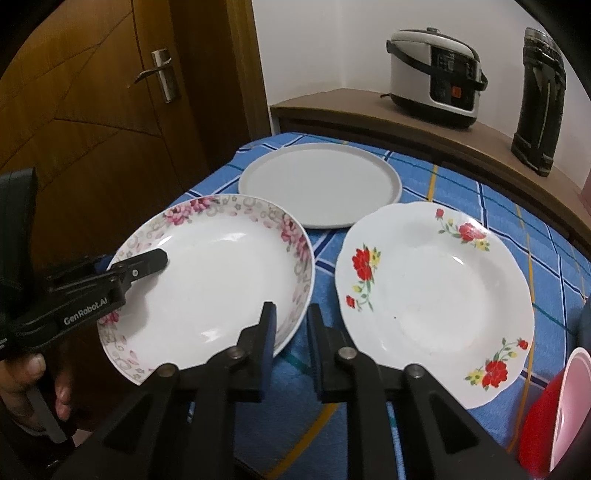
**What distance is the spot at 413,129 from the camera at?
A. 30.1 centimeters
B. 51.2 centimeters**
A

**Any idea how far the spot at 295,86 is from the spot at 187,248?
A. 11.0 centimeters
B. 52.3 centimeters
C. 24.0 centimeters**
B

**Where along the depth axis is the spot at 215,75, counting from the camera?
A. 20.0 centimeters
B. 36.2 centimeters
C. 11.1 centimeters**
B

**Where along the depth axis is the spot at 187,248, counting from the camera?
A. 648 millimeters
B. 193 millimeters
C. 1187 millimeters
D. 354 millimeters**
B

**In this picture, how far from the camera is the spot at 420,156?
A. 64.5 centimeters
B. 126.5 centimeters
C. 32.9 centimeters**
C

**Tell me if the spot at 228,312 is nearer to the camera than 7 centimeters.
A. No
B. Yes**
A

